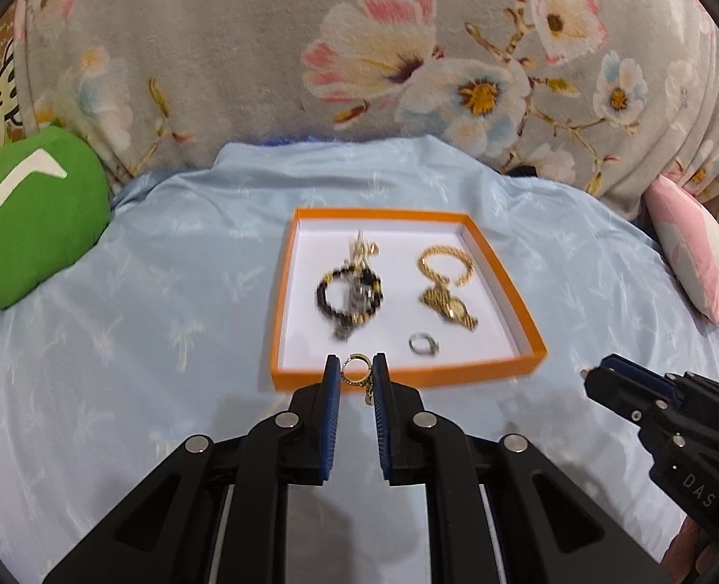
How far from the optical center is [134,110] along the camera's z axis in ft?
0.95

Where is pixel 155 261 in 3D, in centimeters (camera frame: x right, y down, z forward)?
(-22.1, -3.2, 26.7)

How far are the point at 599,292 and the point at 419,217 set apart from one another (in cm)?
27.1

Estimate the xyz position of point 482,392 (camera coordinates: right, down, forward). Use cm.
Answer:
(9.5, 7.8, 20.5)

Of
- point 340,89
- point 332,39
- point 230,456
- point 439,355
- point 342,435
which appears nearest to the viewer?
point 230,456

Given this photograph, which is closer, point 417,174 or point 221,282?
point 221,282

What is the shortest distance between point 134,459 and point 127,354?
3.79 inches

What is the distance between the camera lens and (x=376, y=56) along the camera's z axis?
30.3cm

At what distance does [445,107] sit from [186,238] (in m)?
0.40

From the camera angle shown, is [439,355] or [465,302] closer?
[439,355]

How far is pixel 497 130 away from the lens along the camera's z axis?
1.320ft

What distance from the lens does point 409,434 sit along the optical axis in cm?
7.6

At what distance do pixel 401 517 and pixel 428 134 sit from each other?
47.5 cm

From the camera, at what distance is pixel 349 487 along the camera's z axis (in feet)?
0.50

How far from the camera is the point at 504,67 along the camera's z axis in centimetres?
30.3

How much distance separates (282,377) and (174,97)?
0.41 m

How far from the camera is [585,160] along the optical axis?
1.382 feet

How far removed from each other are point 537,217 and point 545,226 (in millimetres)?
18

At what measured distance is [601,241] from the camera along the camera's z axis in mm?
387

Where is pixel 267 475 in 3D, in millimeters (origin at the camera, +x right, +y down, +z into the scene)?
(-21, 43, 57)

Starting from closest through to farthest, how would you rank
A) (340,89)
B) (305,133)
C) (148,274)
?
(148,274) → (340,89) → (305,133)

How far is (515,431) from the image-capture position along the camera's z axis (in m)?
0.18

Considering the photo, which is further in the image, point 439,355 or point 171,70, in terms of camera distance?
point 171,70
